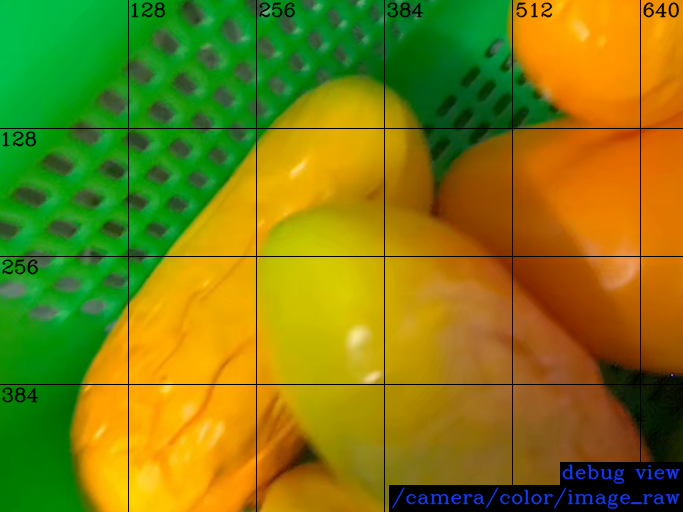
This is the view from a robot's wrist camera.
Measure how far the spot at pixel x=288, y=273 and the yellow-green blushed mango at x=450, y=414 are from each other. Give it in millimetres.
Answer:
Measured in 3D, the distance from the spot at pixel x=288, y=273 to the yellow-green blushed mango at x=450, y=414 is 36 millimetres.
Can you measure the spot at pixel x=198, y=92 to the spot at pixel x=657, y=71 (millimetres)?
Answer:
The distance of the spot at pixel x=198, y=92 from the spot at pixel x=657, y=71 is about 94 millimetres.
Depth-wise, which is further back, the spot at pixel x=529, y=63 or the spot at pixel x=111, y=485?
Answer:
Of the spot at pixel x=529, y=63 and the spot at pixel x=111, y=485, the one sitting further away is the spot at pixel x=111, y=485.
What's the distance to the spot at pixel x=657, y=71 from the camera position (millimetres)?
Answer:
Looking through the camera, the spot at pixel x=657, y=71 is about 108 millimetres away.
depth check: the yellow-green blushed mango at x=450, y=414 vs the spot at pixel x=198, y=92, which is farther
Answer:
Between the spot at pixel x=198, y=92 and the yellow-green blushed mango at x=450, y=414, the one that lies farther from the camera is the spot at pixel x=198, y=92.
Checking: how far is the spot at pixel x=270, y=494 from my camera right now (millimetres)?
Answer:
The range from the camera to the spot at pixel x=270, y=494 is 155 millimetres.
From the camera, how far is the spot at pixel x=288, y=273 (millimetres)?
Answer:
In this image, the depth of the spot at pixel x=288, y=273 is roughly 115 millimetres.
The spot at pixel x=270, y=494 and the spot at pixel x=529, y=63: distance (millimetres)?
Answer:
In the real scene, the spot at pixel x=270, y=494 and the spot at pixel x=529, y=63 are separated by 107 millimetres, point to point.
